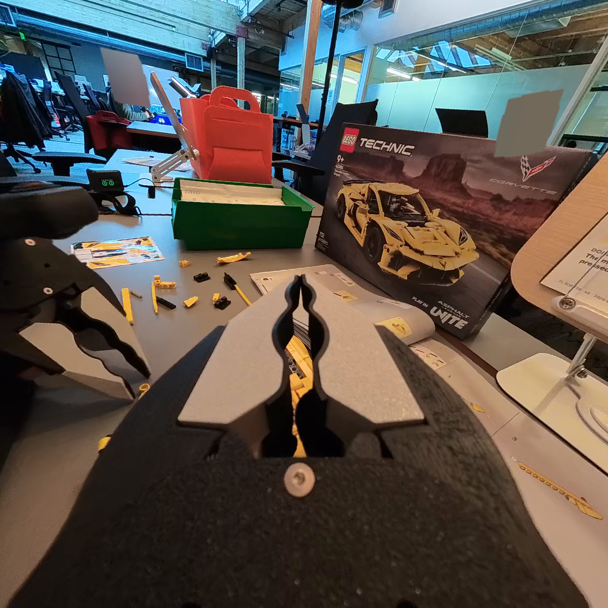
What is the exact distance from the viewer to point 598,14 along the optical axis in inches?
97.66

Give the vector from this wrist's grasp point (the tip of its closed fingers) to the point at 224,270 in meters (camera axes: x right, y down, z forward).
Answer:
(-0.151, -0.049, 0.334)

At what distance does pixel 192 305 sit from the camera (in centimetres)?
38.2

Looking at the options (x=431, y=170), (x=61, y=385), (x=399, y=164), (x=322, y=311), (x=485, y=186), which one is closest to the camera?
(x=322, y=311)

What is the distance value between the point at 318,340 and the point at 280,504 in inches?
2.45

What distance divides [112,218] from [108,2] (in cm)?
703.0

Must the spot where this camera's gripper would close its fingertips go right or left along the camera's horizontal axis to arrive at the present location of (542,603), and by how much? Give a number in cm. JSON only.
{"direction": "right", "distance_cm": 3.5}

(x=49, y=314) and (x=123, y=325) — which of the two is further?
(x=123, y=325)

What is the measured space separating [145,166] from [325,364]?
1.467 m

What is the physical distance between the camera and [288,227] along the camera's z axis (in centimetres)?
57.7

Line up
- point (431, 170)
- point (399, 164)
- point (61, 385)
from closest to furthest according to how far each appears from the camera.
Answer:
point (61, 385) < point (431, 170) < point (399, 164)

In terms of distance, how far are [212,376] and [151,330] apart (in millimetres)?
303

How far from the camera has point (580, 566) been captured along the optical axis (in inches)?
7.43

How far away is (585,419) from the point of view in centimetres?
29.8

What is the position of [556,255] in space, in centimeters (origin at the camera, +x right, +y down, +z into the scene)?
(27.5, -5.3, 27.8)

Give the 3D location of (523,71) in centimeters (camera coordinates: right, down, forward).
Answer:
(259.0, -274.3, 300.4)

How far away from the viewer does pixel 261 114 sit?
0.926 m

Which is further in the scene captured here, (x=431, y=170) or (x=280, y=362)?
(x=431, y=170)

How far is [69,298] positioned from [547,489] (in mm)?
461

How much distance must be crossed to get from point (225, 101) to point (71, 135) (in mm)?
5565

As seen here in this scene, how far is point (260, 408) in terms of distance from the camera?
6.7 centimetres

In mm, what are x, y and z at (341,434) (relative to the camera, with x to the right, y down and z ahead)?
(11, 38, 74)

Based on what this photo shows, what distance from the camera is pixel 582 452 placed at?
26.6cm

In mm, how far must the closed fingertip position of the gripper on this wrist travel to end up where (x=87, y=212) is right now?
154

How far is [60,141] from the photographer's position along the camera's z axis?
4003 millimetres

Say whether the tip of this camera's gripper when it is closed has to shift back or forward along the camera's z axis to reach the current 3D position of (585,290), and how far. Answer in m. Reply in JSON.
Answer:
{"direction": "forward", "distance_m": 0.100}

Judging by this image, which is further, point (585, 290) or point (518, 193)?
point (518, 193)
